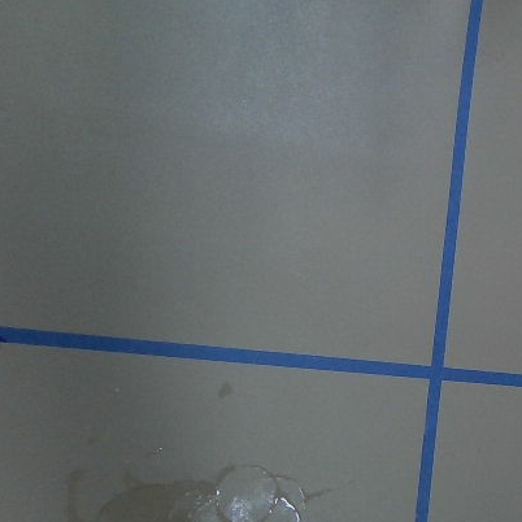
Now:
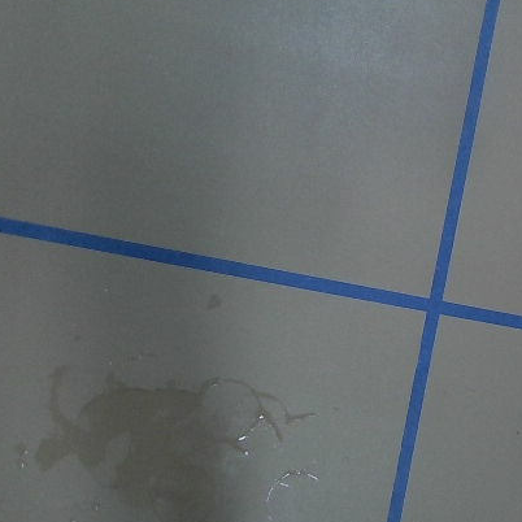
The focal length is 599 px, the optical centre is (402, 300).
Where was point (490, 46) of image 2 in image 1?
[467, 123]
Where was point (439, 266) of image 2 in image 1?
[437, 334]
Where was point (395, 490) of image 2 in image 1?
out of view
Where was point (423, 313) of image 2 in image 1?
[426, 381]
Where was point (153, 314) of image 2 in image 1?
[166, 409]
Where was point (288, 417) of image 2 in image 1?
[306, 496]
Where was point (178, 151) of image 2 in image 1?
[179, 247]
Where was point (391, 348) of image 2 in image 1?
[399, 417]
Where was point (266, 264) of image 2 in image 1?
[273, 348]
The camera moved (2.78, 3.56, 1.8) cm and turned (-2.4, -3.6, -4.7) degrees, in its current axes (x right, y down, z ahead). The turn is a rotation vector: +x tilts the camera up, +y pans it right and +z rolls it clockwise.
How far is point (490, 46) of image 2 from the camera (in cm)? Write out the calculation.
Match in image 1: (467, 123)
Lens distortion: small
Corrected for the turn = (467, 123) rotated by (2.4, 3.6, 4.7) degrees = (522, 101)
Disparity in y = 101 - 46 = 55 px
Pixels from centre = 101 - 300 = -199 px
Depth = (focal length * move down - pixels from centre * move ahead) / disparity = (599 * 3.56 - (-199) * 1.8) / 55 = (2132.44 - (-358.2)) / 55 = 2490.64 / 55 = 45.3 cm
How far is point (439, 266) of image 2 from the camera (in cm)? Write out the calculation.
Match in image 1: (437, 334)
Lens distortion: small
Corrected for the turn = (437, 334) rotated by (2.4, 3.6, 4.7) degrees = (473, 313)
Disparity in y = 313 - 266 = 47 px
Pixels from centre = 313 - 300 = 13 px
Depth = (focal length * move down - pixels from centre * move ahead) / disparity = (599 * 3.56 - 13 * 1.8) / 47 = (2132.44 - 23.4) / 47 = 2109.04 / 47 = 44.9 cm
